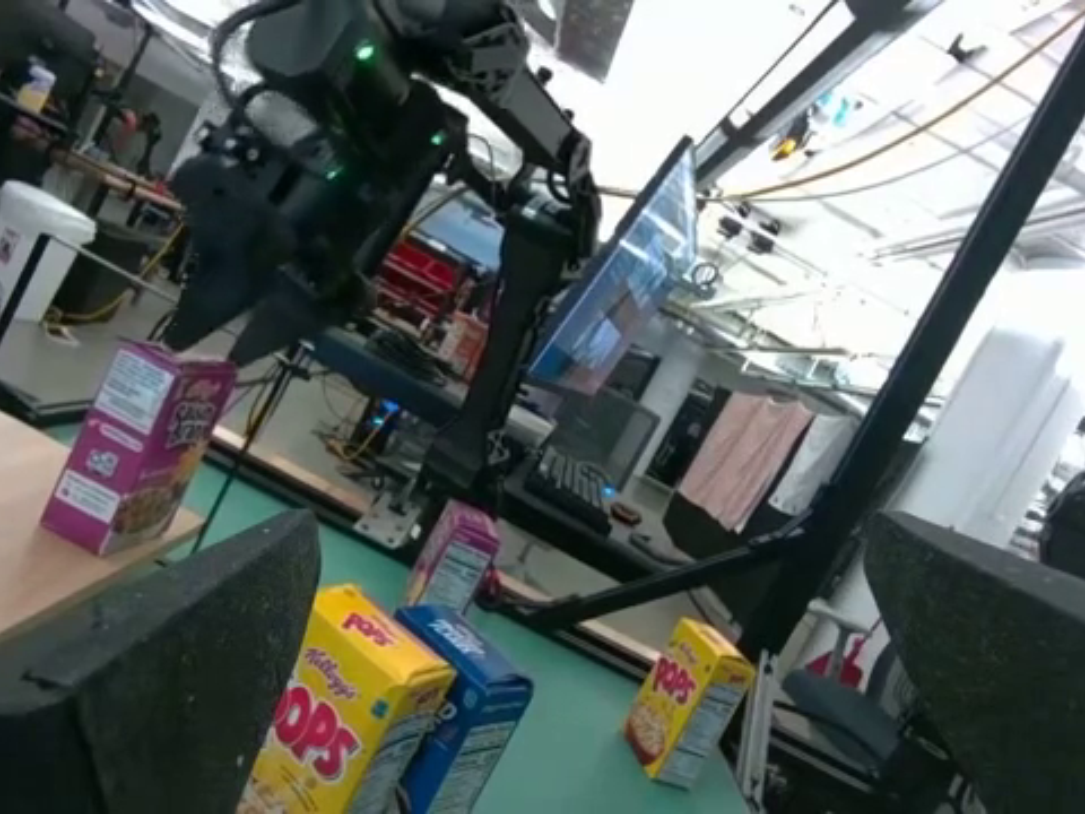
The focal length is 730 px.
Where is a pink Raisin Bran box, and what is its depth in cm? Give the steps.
Pixel: (159, 403)
Endpoints: (94, 549), (180, 355)
Size in pixels = sqrt((180 - 94)^2 + (549 - 355)^2) = 212 px
True size ≈ 12.5 cm
Depth = focal length * true size / size in pixels = 730 * 12.5 / 212 = 43.0 cm
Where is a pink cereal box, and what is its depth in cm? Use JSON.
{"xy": [462, 546], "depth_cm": 56.7}
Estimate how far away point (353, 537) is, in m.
0.770
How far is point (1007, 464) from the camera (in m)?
3.171
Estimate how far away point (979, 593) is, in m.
0.083
